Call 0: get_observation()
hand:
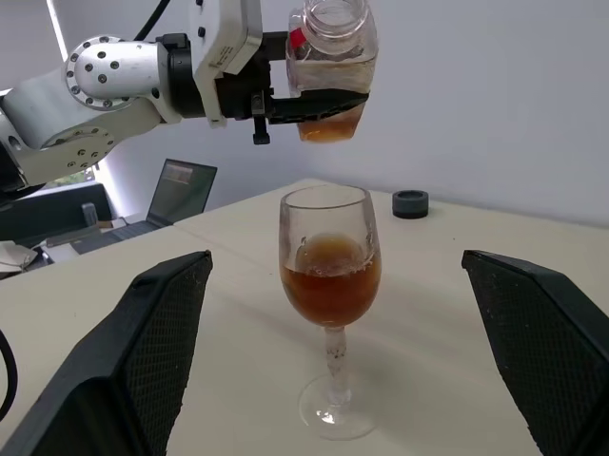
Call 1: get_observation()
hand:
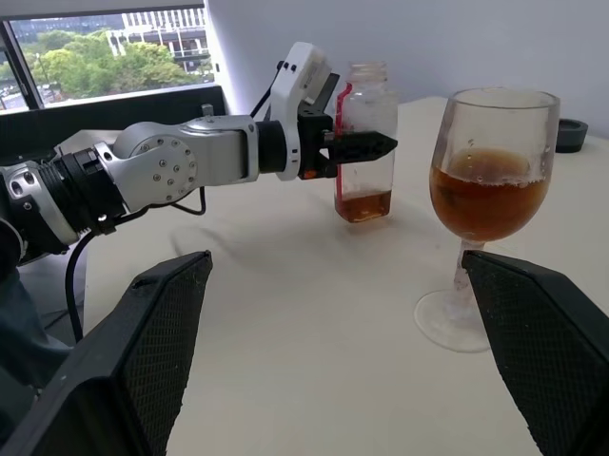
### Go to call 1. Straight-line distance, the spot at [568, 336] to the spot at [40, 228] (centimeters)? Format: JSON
{"estimate_cm": 31.5}

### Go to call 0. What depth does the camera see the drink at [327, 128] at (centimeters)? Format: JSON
{"estimate_cm": 28.4}

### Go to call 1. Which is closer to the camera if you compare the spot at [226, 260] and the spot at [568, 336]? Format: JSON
{"estimate": "spot at [568, 336]"}

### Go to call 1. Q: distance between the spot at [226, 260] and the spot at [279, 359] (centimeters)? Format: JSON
{"estimate_cm": 14.1}

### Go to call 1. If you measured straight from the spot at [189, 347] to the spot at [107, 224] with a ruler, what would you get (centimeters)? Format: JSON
{"estimate_cm": 24.8}

